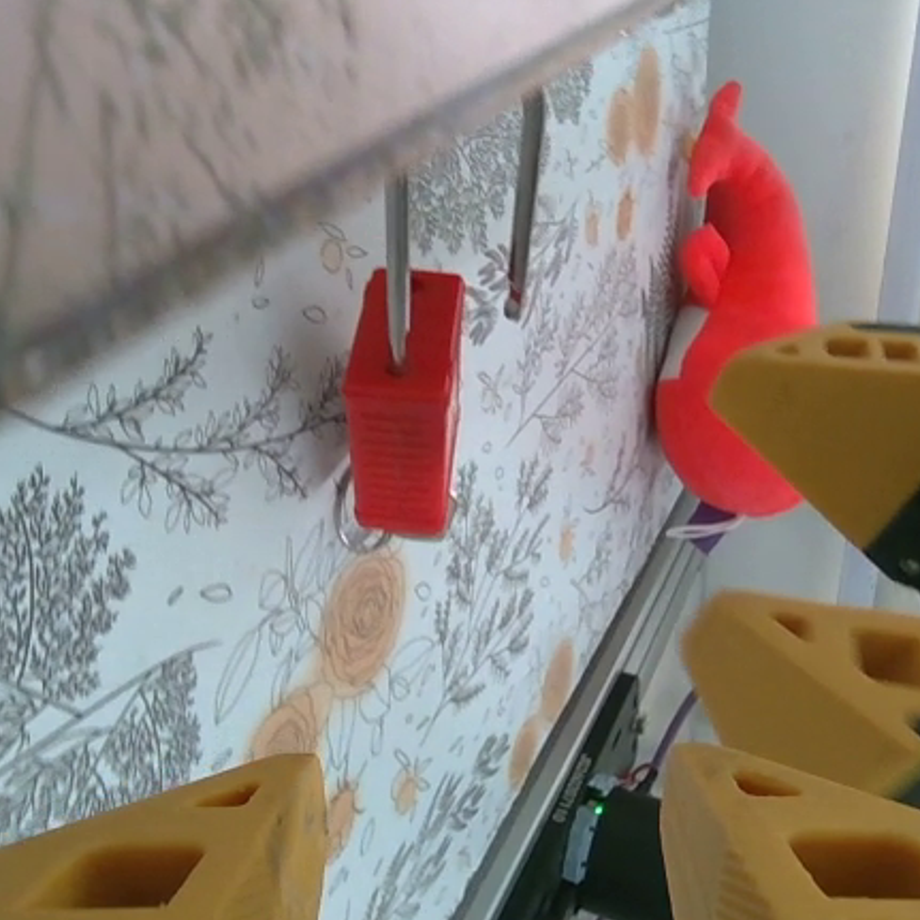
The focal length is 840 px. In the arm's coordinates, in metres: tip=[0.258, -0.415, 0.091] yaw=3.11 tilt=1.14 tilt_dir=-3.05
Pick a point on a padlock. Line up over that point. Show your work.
Padlock: at (402, 404)
Where the gripper would land: (8, 643)
Offset right in the picture ≈ 0.066 m
Offset up in the picture ≈ 0.024 m
Picture right, in the arm's axes = (cos(yaw), sin(yaw)) = (cos(3.11), sin(3.11)) = (-1.000, 0.032)
Picture up, in the arm's axes = (-sin(yaw), cos(yaw)) = (-0.032, -1.000)
Move = offset right · picture right + offset up · picture up = 0.066 · (-1.000, 0.032) + 0.024 · (-0.032, -1.000) = (-0.067, -0.022) m
New position = tip + move = (0.258, -0.415) + (-0.067, -0.022) = (0.191, -0.437) m
Distance to move = √((-0.067)² + (-0.022)²) = 0.071 m
Lined up before moving (within 0.02 m)? 0.071 ≥ 0.02, so no
